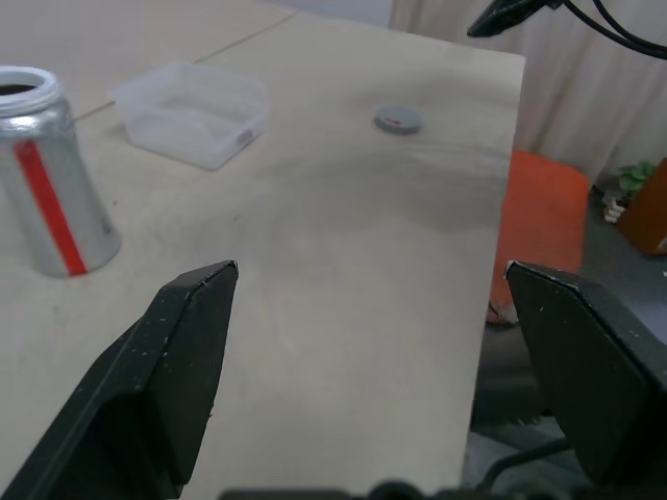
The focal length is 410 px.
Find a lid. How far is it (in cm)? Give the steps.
Pixel: (398, 119)
Endpoints: (373, 121), (421, 121)
Apparent span = 421 - 373 = 48 px
Physical span: about 5.4 cm
Distance = focal length * physical span / apparent span = 410 * 5.4 / 48 = 46.1 cm
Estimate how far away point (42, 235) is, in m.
0.223
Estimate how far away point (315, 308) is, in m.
0.249
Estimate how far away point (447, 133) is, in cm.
43.6
